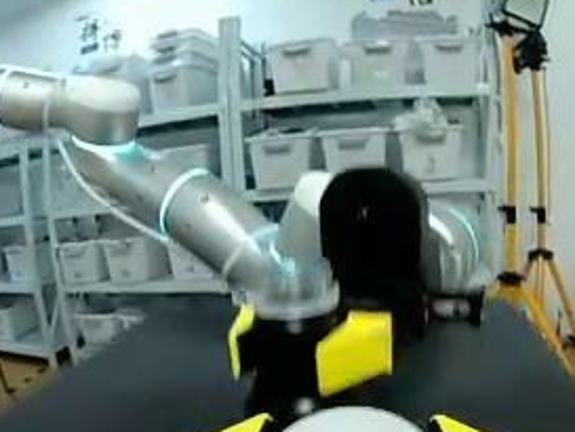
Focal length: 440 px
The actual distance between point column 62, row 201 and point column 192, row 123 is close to 0.93 meters.
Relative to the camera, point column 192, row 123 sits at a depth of 2.16 meters.
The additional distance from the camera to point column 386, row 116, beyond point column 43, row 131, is 1.62 meters.
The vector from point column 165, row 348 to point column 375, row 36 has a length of 2.18 meters.
